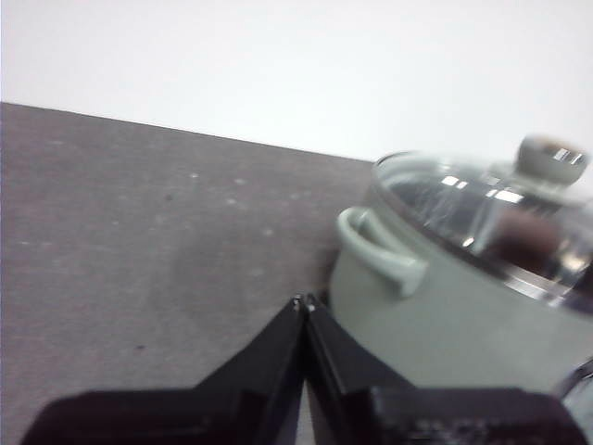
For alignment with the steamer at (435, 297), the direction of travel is right.
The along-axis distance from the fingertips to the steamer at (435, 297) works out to 10.5 centimeters.
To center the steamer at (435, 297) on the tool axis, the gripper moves 7.9 centimeters right and 5.8 centimeters down.
